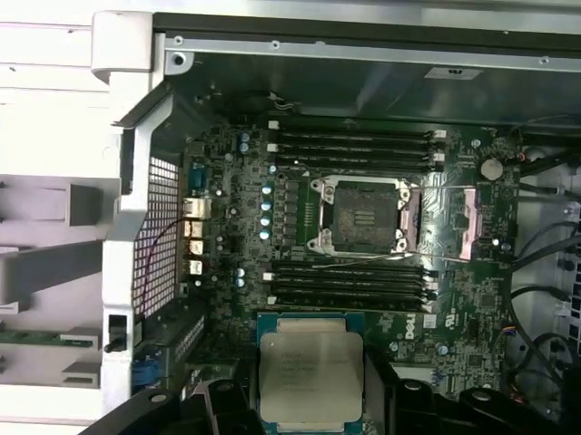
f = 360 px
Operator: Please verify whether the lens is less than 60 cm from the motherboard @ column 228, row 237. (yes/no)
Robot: Yes.
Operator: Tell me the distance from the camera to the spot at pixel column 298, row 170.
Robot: 33.7 cm.
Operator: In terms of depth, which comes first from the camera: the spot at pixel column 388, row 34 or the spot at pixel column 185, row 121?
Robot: The spot at pixel column 388, row 34.
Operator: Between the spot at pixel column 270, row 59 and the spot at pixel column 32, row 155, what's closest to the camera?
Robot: The spot at pixel column 270, row 59.
